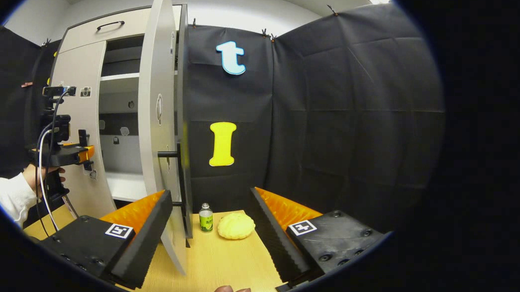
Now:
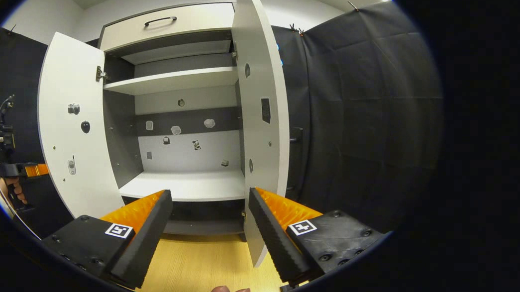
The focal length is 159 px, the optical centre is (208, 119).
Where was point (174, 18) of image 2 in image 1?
[122, 22]
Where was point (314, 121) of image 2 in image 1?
[275, 130]
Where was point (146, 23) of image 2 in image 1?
[98, 27]
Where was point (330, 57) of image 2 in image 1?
[298, 65]
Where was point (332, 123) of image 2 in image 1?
[294, 134]
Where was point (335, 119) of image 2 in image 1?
[297, 130]
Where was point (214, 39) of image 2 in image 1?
hidden
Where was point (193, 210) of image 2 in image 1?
hidden
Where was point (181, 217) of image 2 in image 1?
hidden
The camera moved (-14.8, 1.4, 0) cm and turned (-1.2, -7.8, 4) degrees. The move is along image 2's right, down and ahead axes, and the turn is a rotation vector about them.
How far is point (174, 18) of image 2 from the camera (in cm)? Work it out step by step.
Match in image 1: (122, 22)
Lens distortion: too large to triangulate
Estimated depth ≈ 41.2 cm
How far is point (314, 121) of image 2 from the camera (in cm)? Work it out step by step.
Match in image 1: (275, 130)
Lens distortion: too large to triangulate
Estimated depth ≈ 92.6 cm
